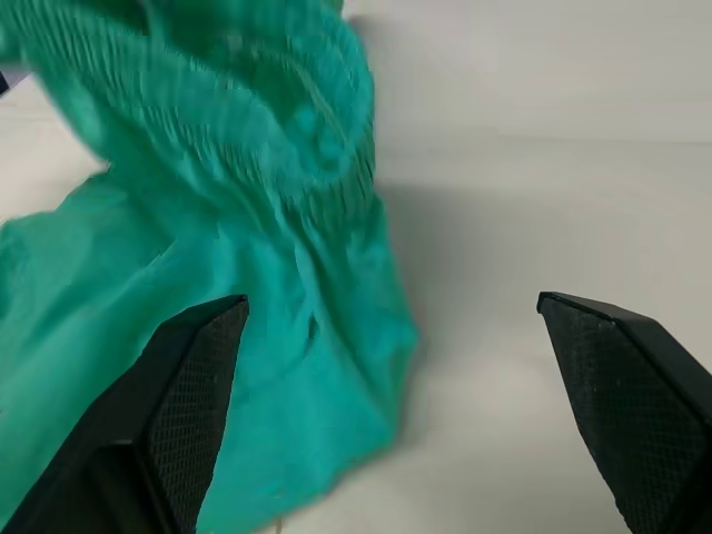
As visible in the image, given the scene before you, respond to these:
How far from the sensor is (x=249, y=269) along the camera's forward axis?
0.182 meters

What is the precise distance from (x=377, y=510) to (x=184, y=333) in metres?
0.086

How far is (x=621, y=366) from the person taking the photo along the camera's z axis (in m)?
0.073

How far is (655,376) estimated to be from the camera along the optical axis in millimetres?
65

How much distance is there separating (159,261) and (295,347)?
8.6cm

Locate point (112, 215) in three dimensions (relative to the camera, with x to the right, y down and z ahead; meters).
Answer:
(-0.127, -0.028, 0.230)

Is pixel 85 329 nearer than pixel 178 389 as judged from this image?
No

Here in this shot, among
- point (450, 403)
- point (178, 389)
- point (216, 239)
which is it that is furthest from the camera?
point (216, 239)

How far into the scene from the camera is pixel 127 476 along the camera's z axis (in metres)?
0.057

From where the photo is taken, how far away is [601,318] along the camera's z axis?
0.078 metres

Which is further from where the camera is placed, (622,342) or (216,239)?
(216,239)

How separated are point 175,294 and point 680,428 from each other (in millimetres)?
178

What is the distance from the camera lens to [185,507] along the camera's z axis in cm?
6.7

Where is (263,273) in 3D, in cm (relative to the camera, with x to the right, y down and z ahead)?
(-3.7, 0.2, 17.8)

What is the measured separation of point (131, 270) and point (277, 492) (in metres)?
0.122

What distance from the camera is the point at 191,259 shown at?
0.197 metres

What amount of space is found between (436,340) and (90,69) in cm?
15.6

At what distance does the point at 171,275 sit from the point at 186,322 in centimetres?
12.6

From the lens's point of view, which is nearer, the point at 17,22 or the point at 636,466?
the point at 636,466

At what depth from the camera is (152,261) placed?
205 mm

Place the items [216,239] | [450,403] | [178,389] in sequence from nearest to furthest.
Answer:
[178,389] < [450,403] < [216,239]

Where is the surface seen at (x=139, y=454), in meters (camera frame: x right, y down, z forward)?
(-0.028, 0.024, 0.056)

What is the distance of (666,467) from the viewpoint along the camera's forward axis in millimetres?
63
